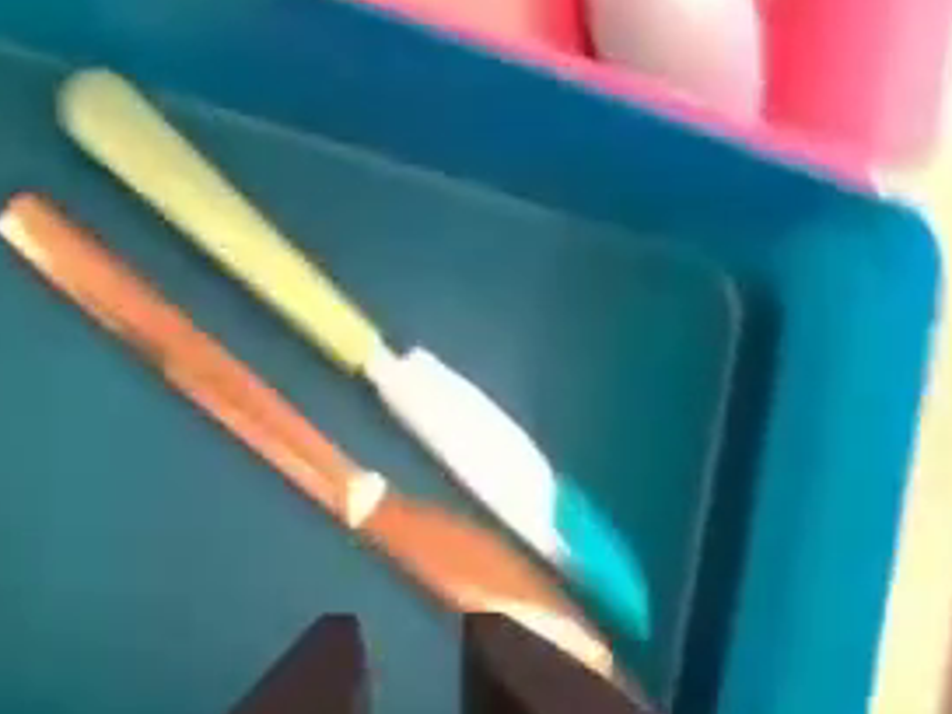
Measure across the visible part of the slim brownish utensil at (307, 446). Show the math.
True size ≈ 20.5 cm
Edges: (2, 217), (606, 670)
Apparent size = √((606 − 2)² + (670 − 217)²) = 755 px
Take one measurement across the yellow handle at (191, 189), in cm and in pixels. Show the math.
True size ≈ 10.2 cm
Edges: (67, 82), (378, 349)
Apparent size = √((378 − 67)² + (349 − 82)²) = 410 px
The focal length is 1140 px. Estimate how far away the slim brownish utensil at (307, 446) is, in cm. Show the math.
Depth = focal length × true size / apparent size = 1140 × 20.5 / 755 = 31.0 cm
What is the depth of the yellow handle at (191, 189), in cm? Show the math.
Depth = focal length × true size / apparent size = 1140 × 10.2 / 410 = 28.4 cm
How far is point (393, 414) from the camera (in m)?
0.309
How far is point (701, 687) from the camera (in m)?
0.334
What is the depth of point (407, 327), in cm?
31.0
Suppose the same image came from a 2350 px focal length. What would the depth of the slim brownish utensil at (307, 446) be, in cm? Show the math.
Depth = focal length × true size / apparent size = 2350 × 20.5 / 755 = 63.8 cm
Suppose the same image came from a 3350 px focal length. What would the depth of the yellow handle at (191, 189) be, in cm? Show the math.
Depth = focal length × true size / apparent size = 3350 × 10.2 / 410 = 83.3 cm
